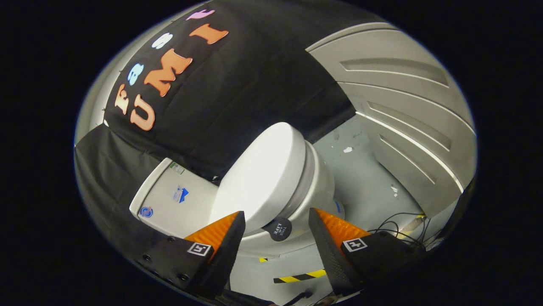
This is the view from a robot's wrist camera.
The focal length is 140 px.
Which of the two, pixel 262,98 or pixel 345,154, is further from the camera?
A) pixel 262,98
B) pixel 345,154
A
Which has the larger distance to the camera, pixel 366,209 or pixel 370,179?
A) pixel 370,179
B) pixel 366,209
A
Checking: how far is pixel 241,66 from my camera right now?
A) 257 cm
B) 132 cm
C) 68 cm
C
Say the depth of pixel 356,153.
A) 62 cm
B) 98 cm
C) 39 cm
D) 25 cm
A
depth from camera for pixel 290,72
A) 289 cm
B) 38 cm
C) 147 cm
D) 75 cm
D
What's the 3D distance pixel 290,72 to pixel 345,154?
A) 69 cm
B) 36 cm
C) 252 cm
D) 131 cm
A
